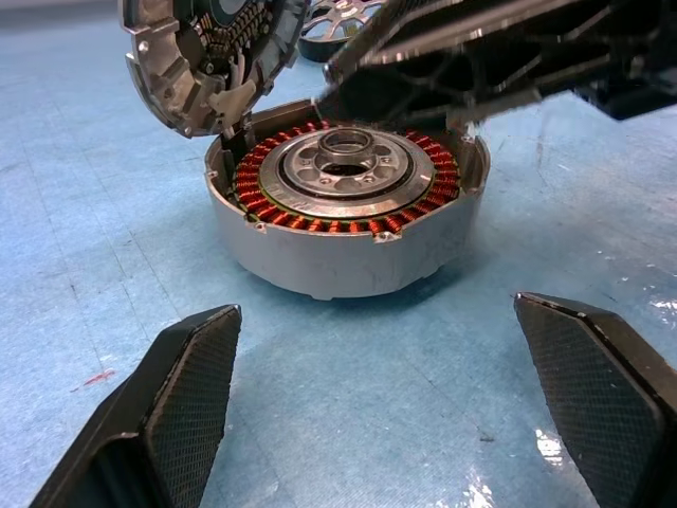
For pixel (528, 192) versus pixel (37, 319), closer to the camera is pixel (37, 319).
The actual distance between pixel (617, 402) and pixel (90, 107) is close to 28.8 cm.
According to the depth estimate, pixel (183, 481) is 7.0 cm from the camera.
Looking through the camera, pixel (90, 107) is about 24.7 cm away.
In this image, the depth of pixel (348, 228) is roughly 12.1 cm.
